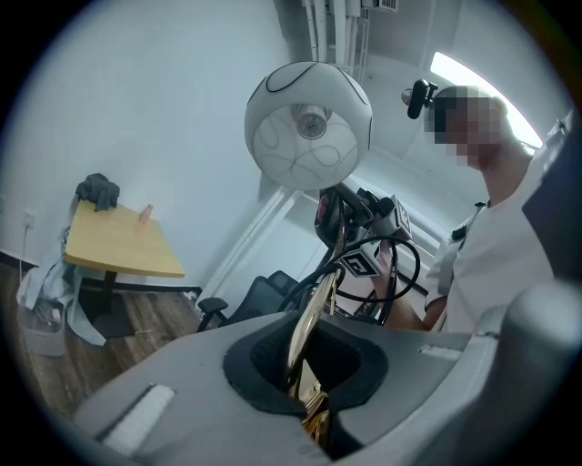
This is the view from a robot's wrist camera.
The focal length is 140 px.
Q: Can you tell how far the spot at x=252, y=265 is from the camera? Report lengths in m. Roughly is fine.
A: 1.53 meters
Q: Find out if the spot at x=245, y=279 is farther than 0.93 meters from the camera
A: yes
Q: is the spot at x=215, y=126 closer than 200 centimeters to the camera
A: yes
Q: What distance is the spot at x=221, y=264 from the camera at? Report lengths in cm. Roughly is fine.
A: 145 centimeters
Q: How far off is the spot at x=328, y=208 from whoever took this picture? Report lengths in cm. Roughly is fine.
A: 23 centimeters
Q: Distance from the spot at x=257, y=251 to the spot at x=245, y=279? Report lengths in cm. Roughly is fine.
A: 36 centimeters
